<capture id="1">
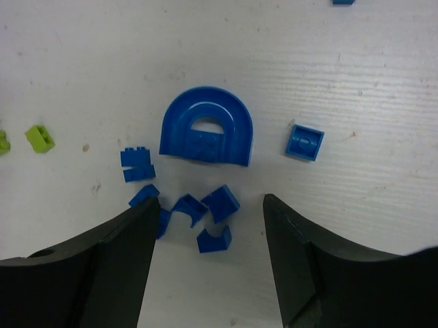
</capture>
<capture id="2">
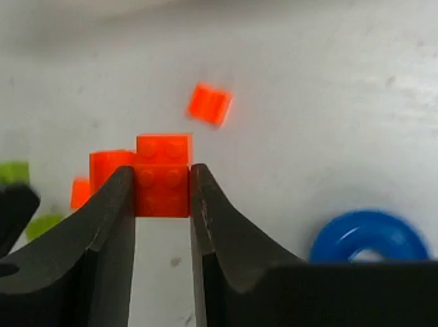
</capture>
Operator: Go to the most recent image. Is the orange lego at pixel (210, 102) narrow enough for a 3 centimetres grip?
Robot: Yes
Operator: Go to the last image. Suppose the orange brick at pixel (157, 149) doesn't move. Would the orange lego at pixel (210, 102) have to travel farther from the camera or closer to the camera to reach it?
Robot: closer
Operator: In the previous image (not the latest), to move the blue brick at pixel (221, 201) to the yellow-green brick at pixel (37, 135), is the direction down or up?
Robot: up
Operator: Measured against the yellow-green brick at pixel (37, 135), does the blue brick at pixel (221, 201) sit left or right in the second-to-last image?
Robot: right
